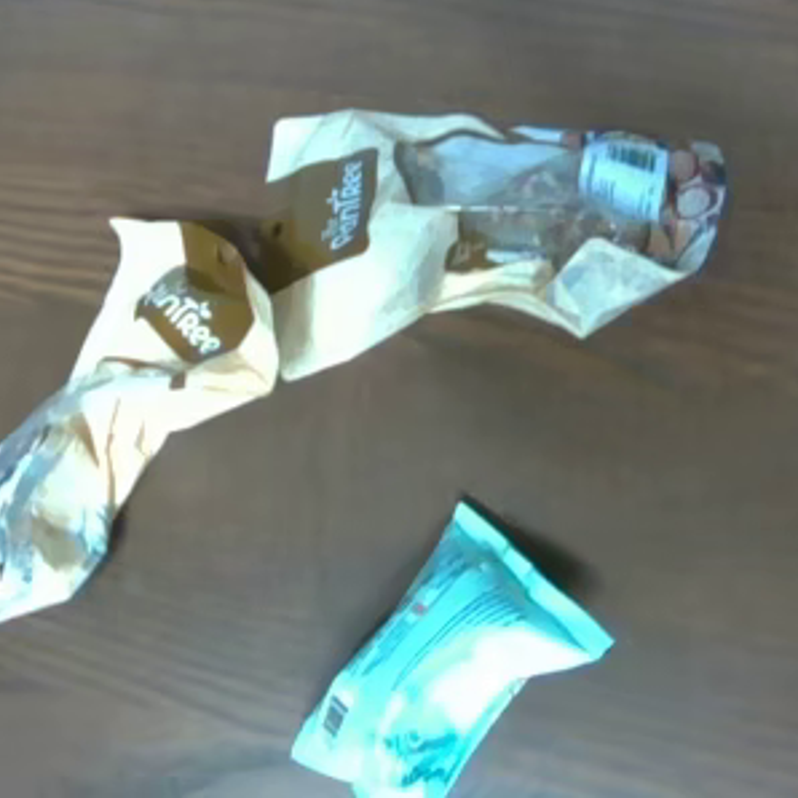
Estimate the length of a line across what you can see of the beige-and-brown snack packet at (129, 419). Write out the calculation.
True size ~ 18.6 cm
Endpoints: (25, 613), (226, 241)
Apparent size = sqrt((226 - 25)**2 + (613 - 241)**2) = 423 px
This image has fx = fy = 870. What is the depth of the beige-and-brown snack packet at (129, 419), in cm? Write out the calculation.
Depth = focal length * true size / apparent size = 870 * 18.6 / 423 = 38.3 cm
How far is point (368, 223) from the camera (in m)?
0.398
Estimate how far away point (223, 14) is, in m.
0.510
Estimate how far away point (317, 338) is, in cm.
39.4
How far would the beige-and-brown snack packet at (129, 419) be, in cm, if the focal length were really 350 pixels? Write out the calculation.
Depth = focal length * true size / apparent size = 350 * 18.6 / 423 = 15.4 cm
